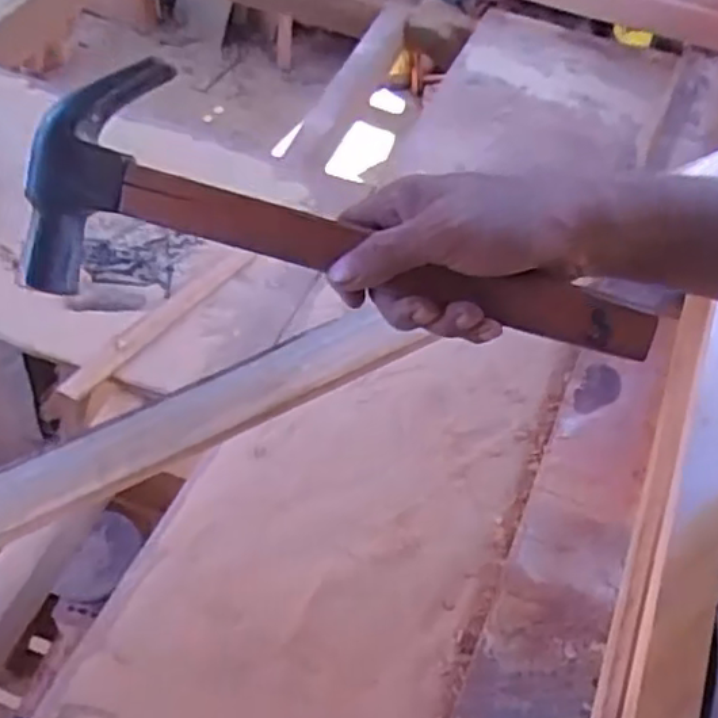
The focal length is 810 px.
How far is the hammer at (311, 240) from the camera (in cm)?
40.5
